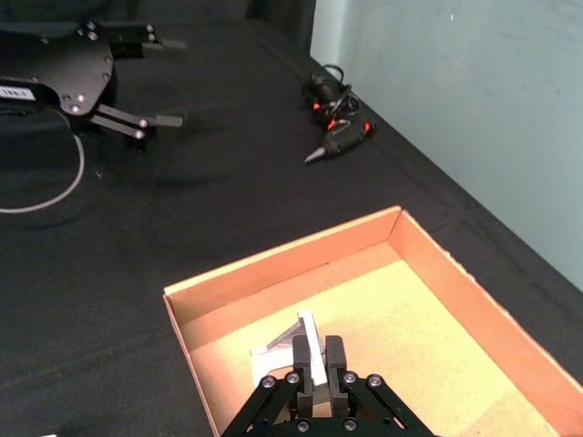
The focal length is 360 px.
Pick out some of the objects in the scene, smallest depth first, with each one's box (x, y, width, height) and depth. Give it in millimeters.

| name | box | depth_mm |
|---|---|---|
| orange cardboard box | [164, 207, 419, 230] | 283 |
| black soldering iron | [304, 119, 71, 45] | 411 |

